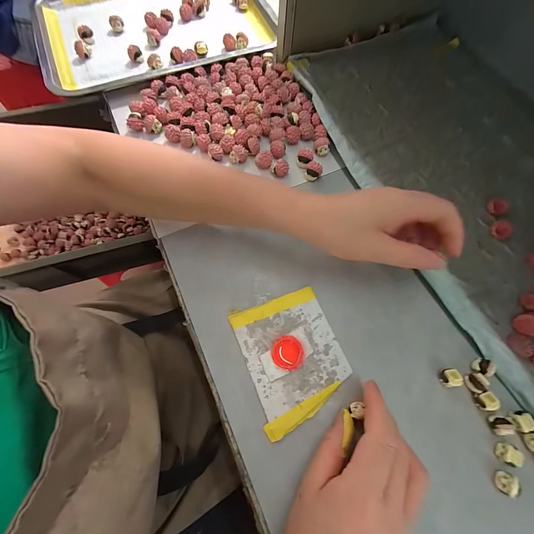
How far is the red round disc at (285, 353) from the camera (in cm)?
24.1
